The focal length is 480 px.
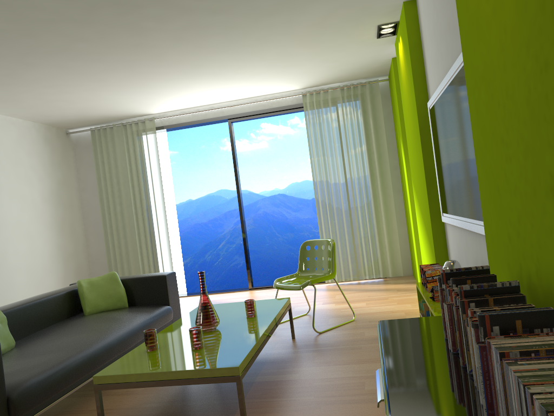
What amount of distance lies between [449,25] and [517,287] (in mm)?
1943

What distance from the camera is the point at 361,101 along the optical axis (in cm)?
627

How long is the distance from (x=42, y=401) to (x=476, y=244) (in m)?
2.60

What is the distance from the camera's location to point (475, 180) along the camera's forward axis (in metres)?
2.46

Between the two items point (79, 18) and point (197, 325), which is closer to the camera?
point (197, 325)

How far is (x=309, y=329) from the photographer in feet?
14.0

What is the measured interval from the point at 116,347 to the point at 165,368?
1.04 m

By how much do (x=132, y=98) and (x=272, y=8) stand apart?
2725mm

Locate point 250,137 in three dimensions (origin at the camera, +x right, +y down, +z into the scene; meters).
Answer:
(-0.72, -1.90, 12.93)

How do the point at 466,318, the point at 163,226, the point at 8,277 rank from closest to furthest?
the point at 466,318, the point at 8,277, the point at 163,226

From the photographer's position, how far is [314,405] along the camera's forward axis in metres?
2.65

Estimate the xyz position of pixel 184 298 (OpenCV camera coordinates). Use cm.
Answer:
(-130, 128, 677)

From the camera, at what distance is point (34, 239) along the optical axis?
609 cm

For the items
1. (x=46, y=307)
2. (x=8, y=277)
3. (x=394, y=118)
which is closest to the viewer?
(x=46, y=307)

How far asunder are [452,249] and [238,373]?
6.62 ft

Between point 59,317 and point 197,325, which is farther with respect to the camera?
point 59,317

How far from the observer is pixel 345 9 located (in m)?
3.89

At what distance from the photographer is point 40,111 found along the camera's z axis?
231 inches

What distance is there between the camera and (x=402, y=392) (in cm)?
128

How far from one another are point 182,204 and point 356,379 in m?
10.2

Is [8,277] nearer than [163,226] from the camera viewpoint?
Yes

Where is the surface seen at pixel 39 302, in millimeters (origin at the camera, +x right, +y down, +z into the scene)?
(-1913, 761, 3869)

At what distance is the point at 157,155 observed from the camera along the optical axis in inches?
267
